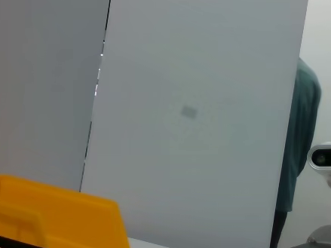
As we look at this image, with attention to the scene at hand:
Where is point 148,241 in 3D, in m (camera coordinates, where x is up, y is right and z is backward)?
(-0.243, -0.036, -0.944)

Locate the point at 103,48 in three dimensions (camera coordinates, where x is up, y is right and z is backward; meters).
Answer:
(0.156, -0.129, -0.952)

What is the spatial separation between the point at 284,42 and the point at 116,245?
0.573 meters

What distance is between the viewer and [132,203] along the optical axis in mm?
949

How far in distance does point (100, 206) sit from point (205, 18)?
51.9 centimetres

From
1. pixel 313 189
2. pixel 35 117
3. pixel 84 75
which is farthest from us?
pixel 313 189

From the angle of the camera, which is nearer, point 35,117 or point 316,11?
point 35,117

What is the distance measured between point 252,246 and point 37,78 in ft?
1.745

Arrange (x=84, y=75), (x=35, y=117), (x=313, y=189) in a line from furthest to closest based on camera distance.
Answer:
(x=313, y=189)
(x=84, y=75)
(x=35, y=117)

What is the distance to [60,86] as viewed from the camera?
2.701 feet

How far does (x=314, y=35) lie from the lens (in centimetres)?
264.7

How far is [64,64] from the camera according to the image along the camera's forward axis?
0.825 metres

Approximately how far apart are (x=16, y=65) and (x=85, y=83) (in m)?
0.217

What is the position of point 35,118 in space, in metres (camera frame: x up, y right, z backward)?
(0.009, -0.218, -0.769)

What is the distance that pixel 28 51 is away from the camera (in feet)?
2.378

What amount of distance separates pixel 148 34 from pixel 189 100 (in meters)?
0.160

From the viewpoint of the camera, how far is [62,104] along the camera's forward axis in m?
0.844

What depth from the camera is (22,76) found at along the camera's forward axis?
0.718 metres

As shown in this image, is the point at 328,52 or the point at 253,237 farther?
the point at 328,52

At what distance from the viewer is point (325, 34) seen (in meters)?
2.644

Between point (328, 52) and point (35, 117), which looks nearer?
point (35, 117)

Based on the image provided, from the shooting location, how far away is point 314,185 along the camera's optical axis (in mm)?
2627

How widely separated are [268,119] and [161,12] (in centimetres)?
30.6
